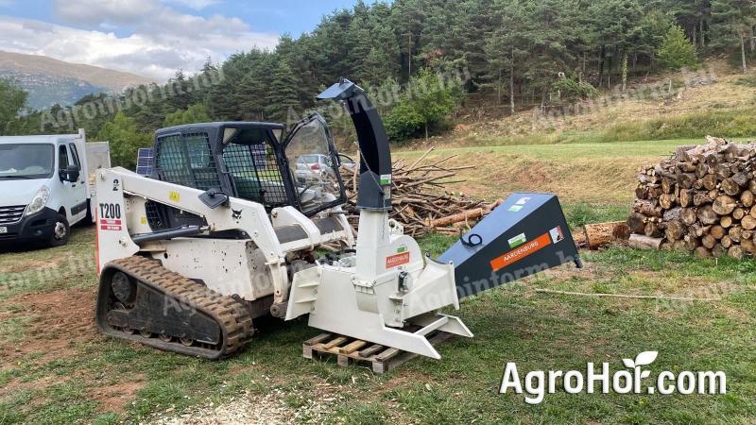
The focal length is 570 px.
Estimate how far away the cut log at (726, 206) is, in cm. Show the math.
Endpoints: (711, 205), (737, 205)
Physical span: about 36.2 cm
Span in the image = 737 - 711 = 26 px
Depth = focal length * physical span / span in the image = 570 * 36.2 / 26 = 793.6 cm
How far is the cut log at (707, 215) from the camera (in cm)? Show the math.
Endpoints: (697, 215), (718, 215)
Physical span: about 30.1 cm
Span in the image = 718 - 697 = 21 px
Depth = focal length * physical span / span in the image = 570 * 30.1 / 21 = 817.0 cm
